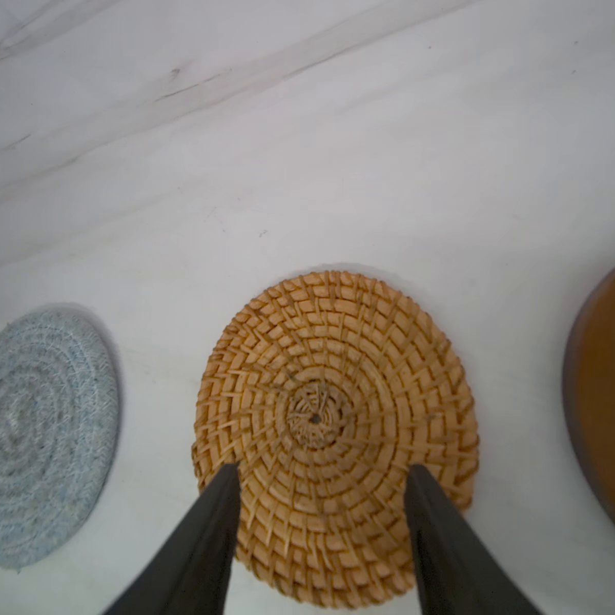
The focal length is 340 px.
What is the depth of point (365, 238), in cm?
14.4
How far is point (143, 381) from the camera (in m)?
0.157
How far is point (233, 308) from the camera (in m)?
0.153
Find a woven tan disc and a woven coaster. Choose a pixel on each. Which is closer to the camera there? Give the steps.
Woven tan disc: at (337, 398), depth ≈ 12.6 cm
Woven coaster: at (33, 421), depth ≈ 16.3 cm
Compare the depths: 12.6 < 16.3
Closer: woven tan disc
